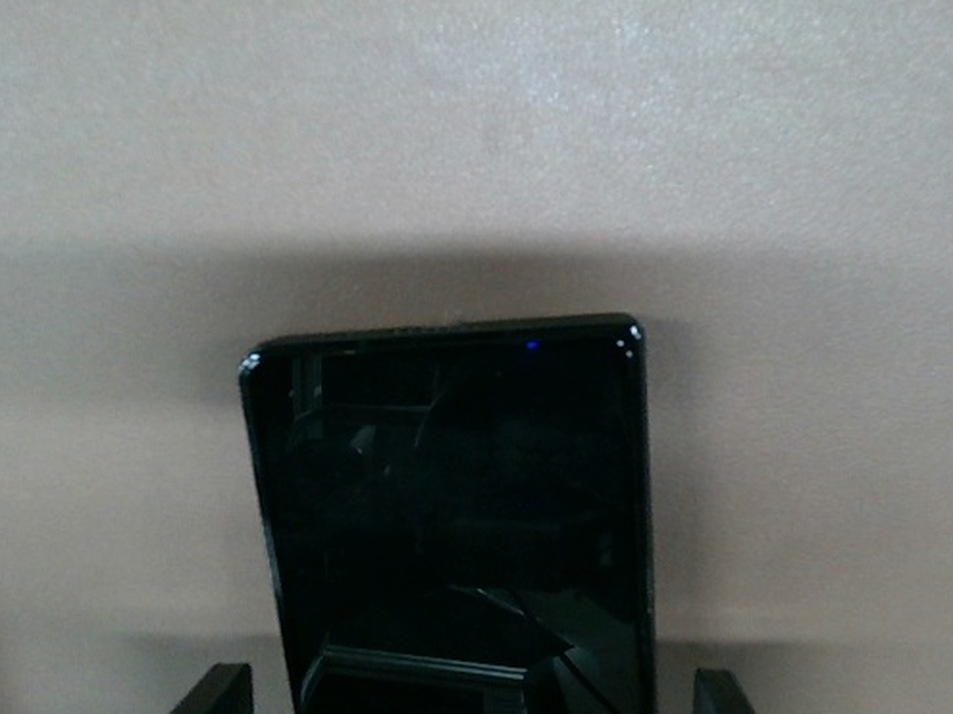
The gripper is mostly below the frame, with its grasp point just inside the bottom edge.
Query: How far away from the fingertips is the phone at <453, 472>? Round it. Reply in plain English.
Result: The distance from the fingertips to the phone at <453, 472> is 0.06 meters.
